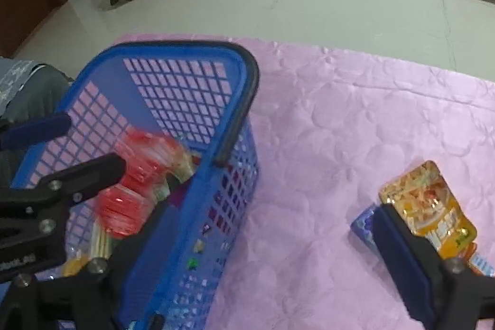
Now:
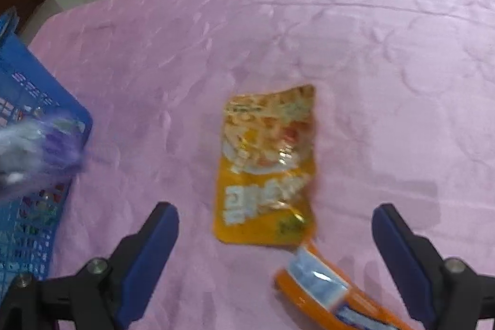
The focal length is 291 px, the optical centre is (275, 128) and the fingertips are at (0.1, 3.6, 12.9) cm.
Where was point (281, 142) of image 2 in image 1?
[428, 200]
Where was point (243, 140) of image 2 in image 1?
[404, 212]
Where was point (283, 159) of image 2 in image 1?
[436, 208]
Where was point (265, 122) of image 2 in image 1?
[411, 195]
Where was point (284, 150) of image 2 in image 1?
[433, 203]
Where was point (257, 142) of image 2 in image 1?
[414, 208]
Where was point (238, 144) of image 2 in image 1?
[404, 215]
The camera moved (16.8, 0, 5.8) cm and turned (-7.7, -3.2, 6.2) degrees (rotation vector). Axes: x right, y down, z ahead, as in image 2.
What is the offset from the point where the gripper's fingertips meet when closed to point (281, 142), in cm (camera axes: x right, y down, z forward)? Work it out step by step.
Same point in image 1: (428, 200)
Lens distortion: too large to triangulate
Depth ≈ 16.9 cm
Right of the camera = (x - centre x) · depth / focal length = (281 - 275) · 16.9 / 291 = 0.3 cm
Down from the camera = (y - centre y) · depth / focal length = (142 - 128) · 16.9 / 291 = 0.8 cm
Offset = (right, down, depth) - fingertips = (0.3, 0.8, 16.9) - (0.1, 3.6, 12.9) = (0.2, -2.8, 4.0) cm
If I closed now, would that point be between the fingertips? no
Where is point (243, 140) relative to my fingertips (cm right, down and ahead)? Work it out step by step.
Same point in image 1: (404, 212)
Lens distortion: too large to triangulate
Depth ≈ 17.8 cm
Right of the camera = (x - centre x) · depth / focal length = (243 - 275) · 17.8 / 291 = -2.0 cm
Down from the camera = (y - centre y) · depth / focal length = (140 - 128) · 17.8 / 291 = 0.7 cm
Offset = (right, down, depth) - fingertips = (-2.0, 0.7, 17.8) - (0.1, 3.6, 12.9) = (-2.1, -2.9, 4.9) cm
If I closed now, would that point be between the fingertips? no
